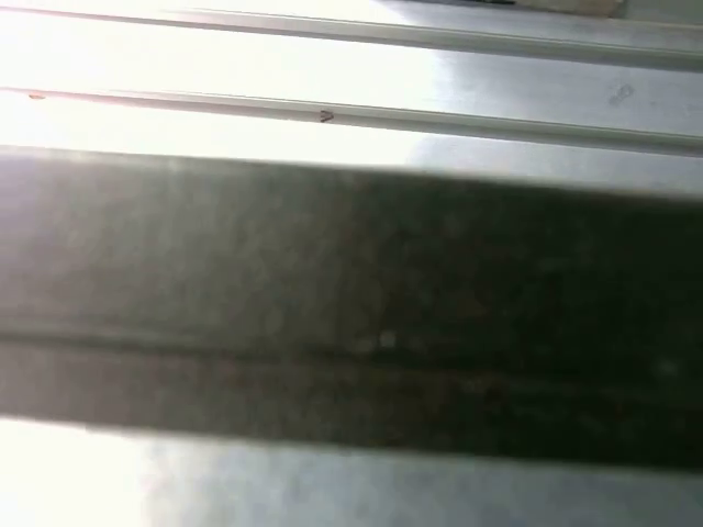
Input: Distance of pixel [426, 111] from the lens (millimeters)? Roughly is fine.
Output: 201 millimeters
Input: How far does pixel [267, 49] lie from the point of view of this shot (millimeters)? Roughly is fine.
Output: 203 millimeters
Input: Quick one: depth of pixel [422, 43] (millimeters)? Roughly is fine.
Output: 204 millimeters
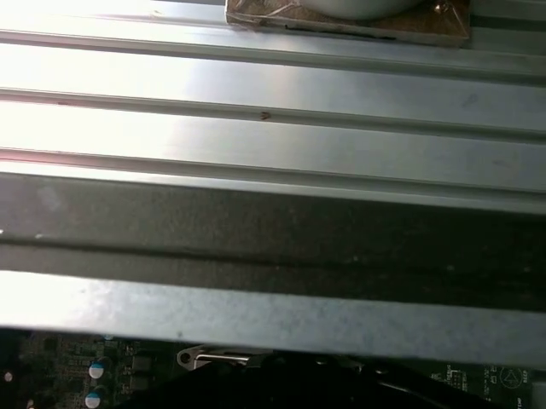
Input: Distance of pixel [176, 359] from the lens (millimeters)? Roughly is fine.
Output: 183 millimeters
Input: How far does pixel [351, 188] lie from the point of view of this shot (millimeters)? Roughly is fine.
Output: 219 millimeters
Input: Quick one: depth of pixel [401, 134] (millimeters)? Roughly is fine.
Output: 223 millimeters
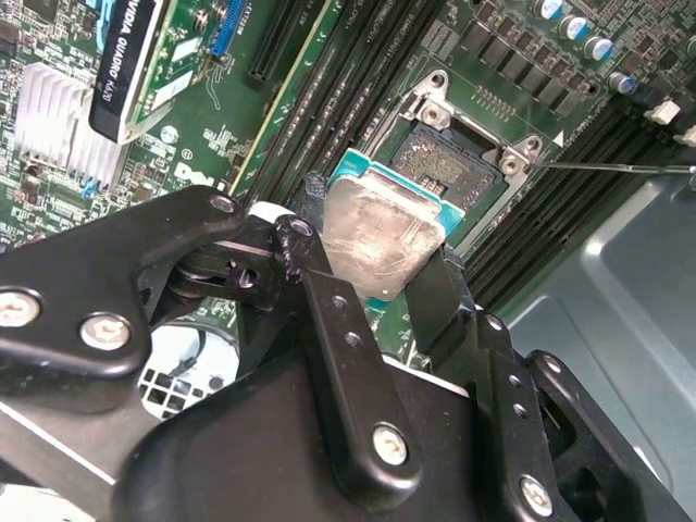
Input: Distance of pixel [264, 397] from the lens (millimeters)? Roughly is fine.
Output: 66 millimeters
Input: How far does pixel [141, 49] lie from the point of view of this shot (millimeters)? Roughly is fine.
Output: 116 millimeters
Input: Quick one: depth of pixel [695, 119] (millimeters)? Roughly is fine.
Output: 182 millimeters
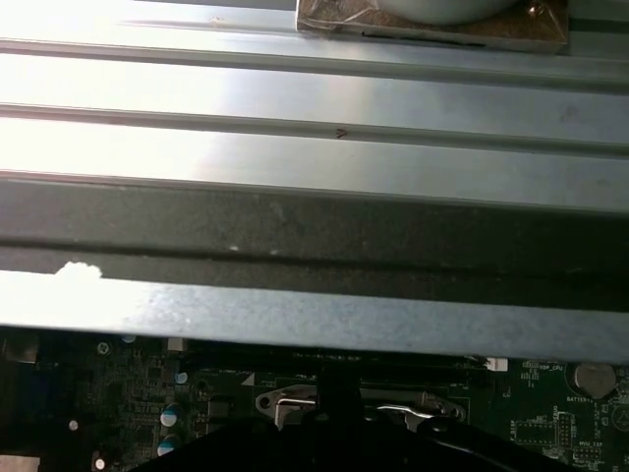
Input: Distance of pixel [206, 295] from the lens (millimeters)? Roughly is fine.
Output: 48 millimeters
Input: How far does pixel [214, 91] lie from the point of view of this shot (millimeters)? Roughly is fine.
Output: 232 millimeters
Input: Quick one: depth of pixel [581, 182] (millimeters)? Roughly is fine.
Output: 228 millimeters
